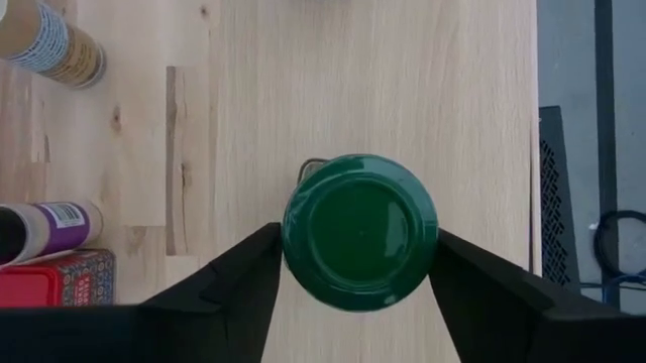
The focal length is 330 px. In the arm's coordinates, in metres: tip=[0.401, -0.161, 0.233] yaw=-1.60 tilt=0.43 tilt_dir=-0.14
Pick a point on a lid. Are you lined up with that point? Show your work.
Lid: pixel (360, 231)
Spot straight below the gripper: (355, 240)
Gap right in the picture ≈ -0.002 m
Gap up in the picture ≈ 0.005 m
Picture right, in the arm's axes = (cos(yaw), sin(yaw)) = (cos(-1.60), sin(-1.60)) = (-0.029, -1.000)
Picture up, in the arm's axes = (-sin(yaw), cos(yaw)) = (1.000, -0.029)
Move = gap right * picture right + gap up * picture up = -0.002 * (-0.029, -1.000) + 0.005 * (1.000, -0.029) = (0.005, 0.002) m
Goal = tip + move = (0.401, -0.161) + (0.005, 0.002) = (0.406, -0.159) m
Length of the move = sqrt(0.005^2 + 0.002^2) = 0.005 m
Lined up (within 0.02 m)? 0.005 < 0.02, so yes
